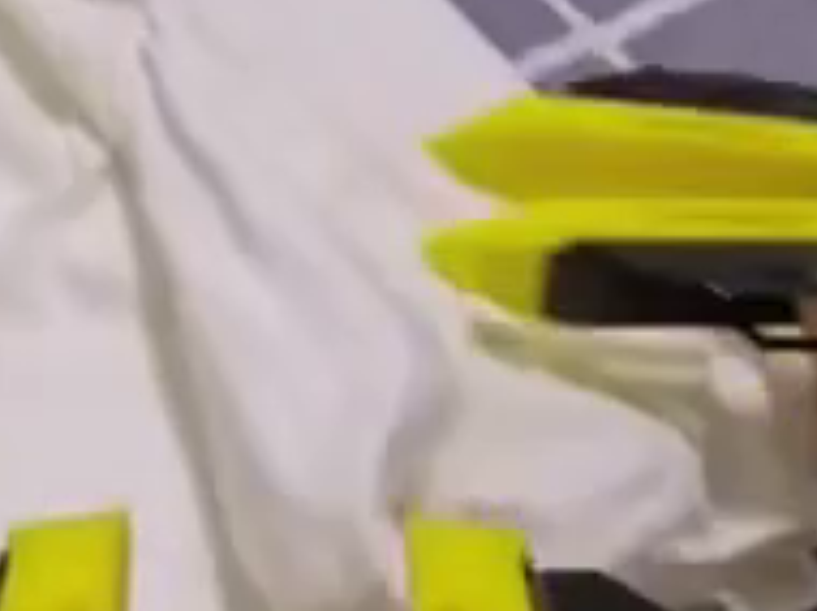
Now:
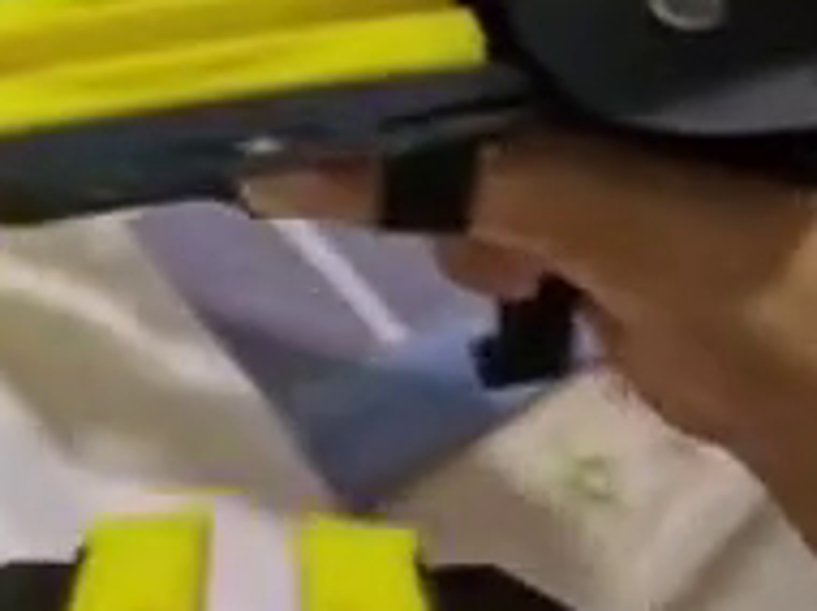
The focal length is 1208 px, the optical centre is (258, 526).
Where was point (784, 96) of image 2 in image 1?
moved
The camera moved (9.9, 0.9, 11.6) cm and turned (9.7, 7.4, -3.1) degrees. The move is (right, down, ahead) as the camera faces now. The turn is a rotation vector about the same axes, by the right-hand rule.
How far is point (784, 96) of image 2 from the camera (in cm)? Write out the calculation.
Same point in image 1: it moved, so can't triangulate
Depth ~ 17.2 cm
